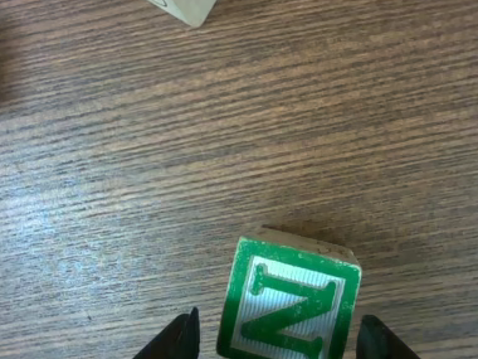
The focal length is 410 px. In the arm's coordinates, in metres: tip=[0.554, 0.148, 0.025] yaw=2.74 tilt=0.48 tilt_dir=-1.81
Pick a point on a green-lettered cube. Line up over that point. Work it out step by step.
Green-lettered cube: at (294, 284)
Going straight down, the gripper lands at: (277, 333)
Error right in the picture ≈ 0.004 m
Error up in the picture ≈ 0.011 m
Picture right, in the arm's axes = (cos(yaw), sin(yaw)) = (cos(2.74), sin(2.74)) = (-0.920, 0.391)
Picture up, in the arm's axes = (-sin(yaw), cos(yaw)) = (-0.391, -0.920)
Move = error right * picture right + error up * picture up = 0.004 * (-0.920, 0.391) + 0.011 * (-0.391, -0.920) = (-0.008, -0.009) m
Goal = tip + move = (0.554, 0.148) + (-0.008, -0.009) = (0.546, 0.139) m
Length of the move = sqrt((-0.008)^2 + (-0.009)^2) = 0.012 m
Already lined up (within 0.02 m)? 0.012 < 0.02, so yes
